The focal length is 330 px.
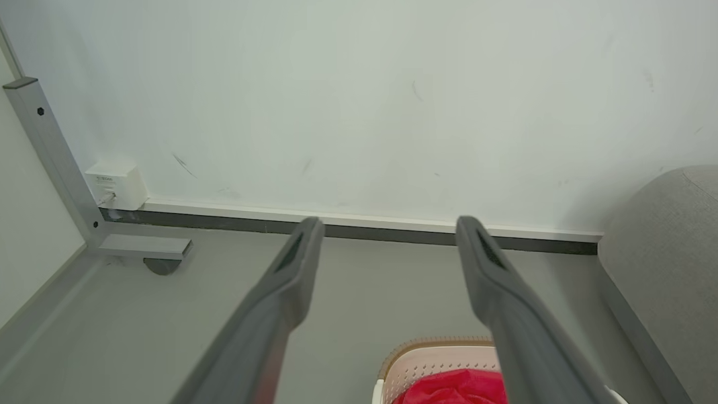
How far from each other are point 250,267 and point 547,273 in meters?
0.68

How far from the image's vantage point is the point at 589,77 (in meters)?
0.56

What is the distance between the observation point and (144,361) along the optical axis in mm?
558

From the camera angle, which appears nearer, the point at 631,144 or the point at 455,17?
the point at 455,17

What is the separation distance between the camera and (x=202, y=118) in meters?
0.66

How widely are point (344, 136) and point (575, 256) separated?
0.65m

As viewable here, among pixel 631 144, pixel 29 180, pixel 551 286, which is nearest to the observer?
pixel 29 180

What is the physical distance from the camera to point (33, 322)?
56.9 centimetres

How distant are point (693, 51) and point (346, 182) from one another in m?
0.69

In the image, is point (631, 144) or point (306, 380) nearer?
point (306, 380)

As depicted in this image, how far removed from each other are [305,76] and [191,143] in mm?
288

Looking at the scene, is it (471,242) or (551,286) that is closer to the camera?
(471,242)

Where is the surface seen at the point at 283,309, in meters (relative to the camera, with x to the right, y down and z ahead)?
(-0.018, 0.025, 0.078)

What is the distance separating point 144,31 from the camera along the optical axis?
0.58 m

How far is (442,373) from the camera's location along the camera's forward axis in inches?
18.24

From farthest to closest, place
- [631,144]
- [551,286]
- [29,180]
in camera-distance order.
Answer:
[551,286] > [631,144] > [29,180]

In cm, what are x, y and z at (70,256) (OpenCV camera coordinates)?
(-52.7, 10.0, 61.4)

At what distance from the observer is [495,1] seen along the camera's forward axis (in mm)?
508

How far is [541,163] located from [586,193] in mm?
149

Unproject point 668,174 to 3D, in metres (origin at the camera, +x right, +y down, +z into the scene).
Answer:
(0.544, -0.048, 0.525)

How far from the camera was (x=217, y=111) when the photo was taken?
653mm

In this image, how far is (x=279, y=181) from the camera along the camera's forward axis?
0.74 metres

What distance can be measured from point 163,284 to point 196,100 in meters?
0.38
